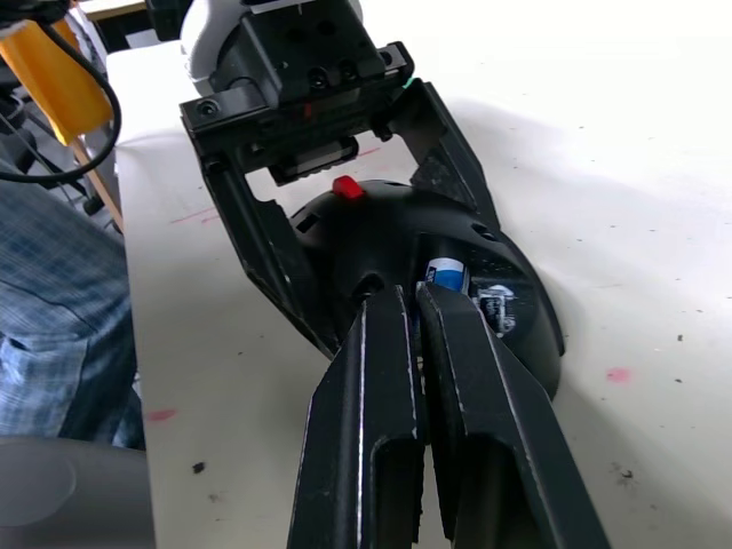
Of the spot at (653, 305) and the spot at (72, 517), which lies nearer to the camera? spot at (653, 305)
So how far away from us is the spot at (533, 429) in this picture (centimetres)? 6
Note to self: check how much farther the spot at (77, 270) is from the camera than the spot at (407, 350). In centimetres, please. 47
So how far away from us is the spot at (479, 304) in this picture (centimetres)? 11
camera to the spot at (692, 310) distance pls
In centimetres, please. 12
